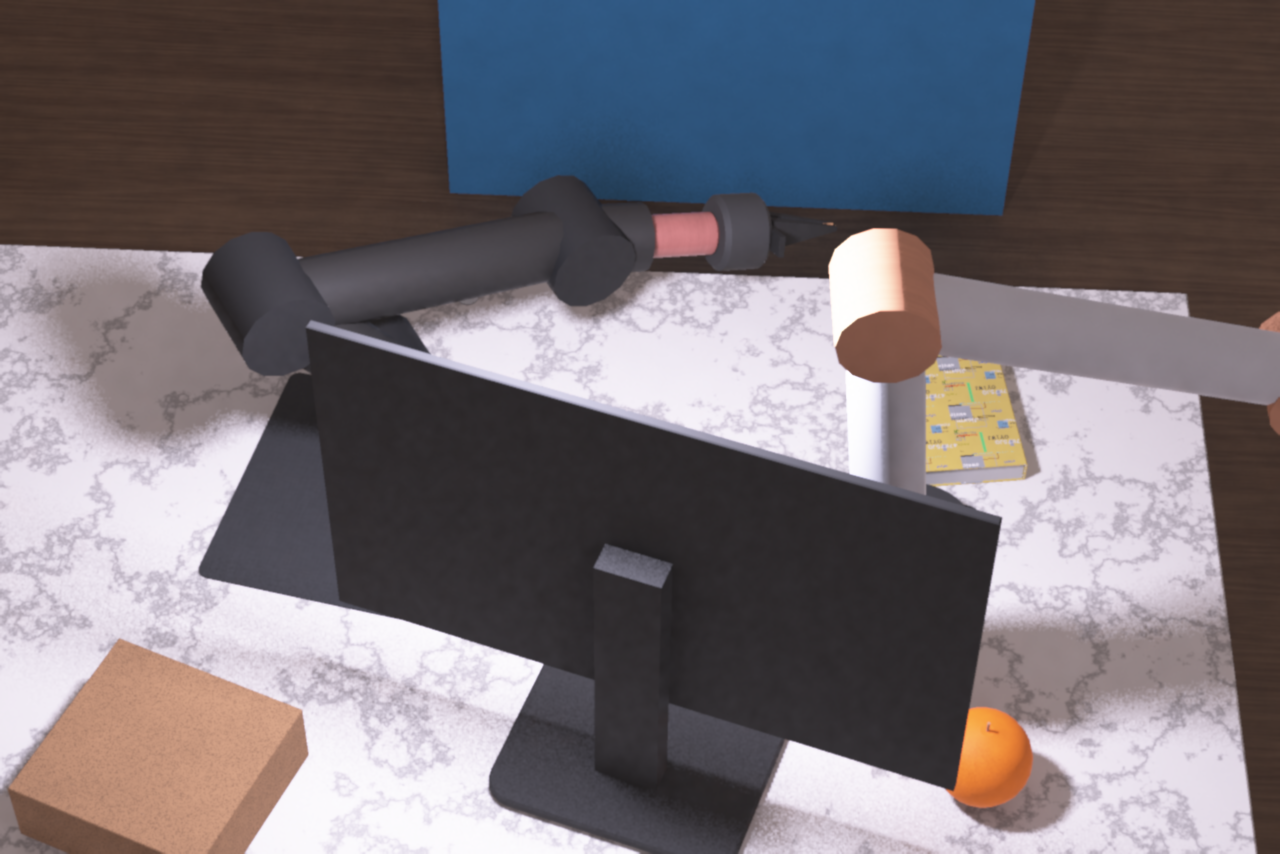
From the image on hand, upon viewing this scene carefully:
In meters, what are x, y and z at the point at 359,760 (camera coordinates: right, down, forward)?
(-0.237, 0.282, 2.216)

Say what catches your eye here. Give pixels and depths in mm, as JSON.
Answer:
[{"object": "monitor", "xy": [650, 590], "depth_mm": 1991}]

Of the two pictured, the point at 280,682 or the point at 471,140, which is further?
the point at 471,140

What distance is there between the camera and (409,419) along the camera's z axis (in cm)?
199.2

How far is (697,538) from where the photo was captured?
77.52 inches

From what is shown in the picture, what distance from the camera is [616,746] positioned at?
216.0cm

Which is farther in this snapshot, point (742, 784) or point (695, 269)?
point (695, 269)

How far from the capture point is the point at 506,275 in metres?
2.348

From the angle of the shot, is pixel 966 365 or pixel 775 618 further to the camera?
pixel 966 365

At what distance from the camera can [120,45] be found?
3878mm

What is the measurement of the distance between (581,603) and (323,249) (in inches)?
63.29

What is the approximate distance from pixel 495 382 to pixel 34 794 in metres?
0.537

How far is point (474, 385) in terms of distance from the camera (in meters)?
1.935

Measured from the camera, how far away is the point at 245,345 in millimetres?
2172

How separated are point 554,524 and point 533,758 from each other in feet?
0.904

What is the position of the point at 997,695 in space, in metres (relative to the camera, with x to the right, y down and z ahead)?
(0.309, 0.232, 2.267)

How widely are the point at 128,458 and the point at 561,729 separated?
515 mm

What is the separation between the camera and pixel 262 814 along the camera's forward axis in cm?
216.2
